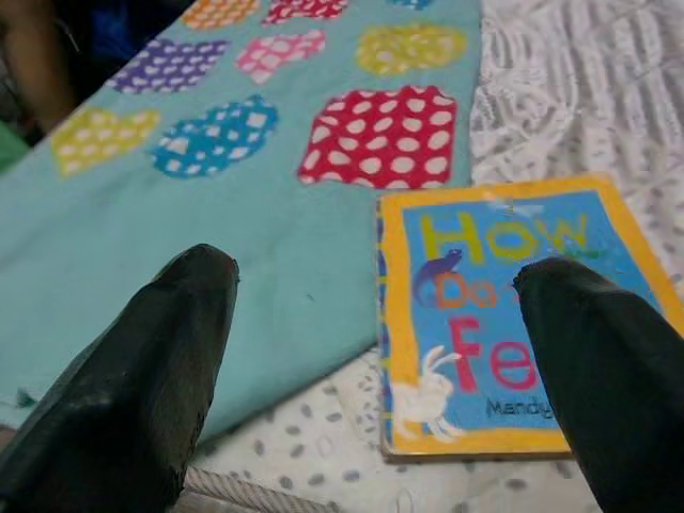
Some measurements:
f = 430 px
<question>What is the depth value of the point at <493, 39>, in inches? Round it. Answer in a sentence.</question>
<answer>It's 20 in away.</answer>
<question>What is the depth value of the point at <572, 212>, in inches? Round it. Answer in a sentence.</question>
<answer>It's 12 in away.</answer>
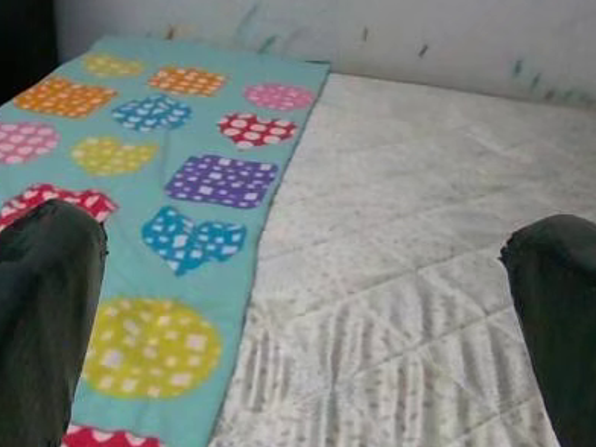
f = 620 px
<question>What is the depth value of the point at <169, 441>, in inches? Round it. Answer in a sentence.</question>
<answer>It's 19 in away.</answer>
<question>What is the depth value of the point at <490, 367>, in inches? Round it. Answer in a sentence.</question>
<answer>It's 23 in away.</answer>
